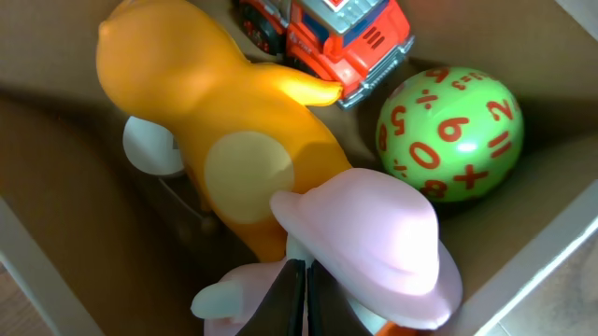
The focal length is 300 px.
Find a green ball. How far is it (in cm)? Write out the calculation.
Position in the image: (449, 132)
Opposite edges: (392, 93), (509, 169)
Size in pixels = sqrt((509 - 392)^2 + (169 - 93)^2) = 140 px
Physical size: about 6.3 cm
Distance = focal length * physical size / size in pixels = 300 * 6.3 / 140 = 13.5 cm
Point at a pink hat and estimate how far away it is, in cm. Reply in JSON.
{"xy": [362, 220], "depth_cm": 9.2}
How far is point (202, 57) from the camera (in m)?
0.13
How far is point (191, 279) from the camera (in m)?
0.17
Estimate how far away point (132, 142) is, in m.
0.17
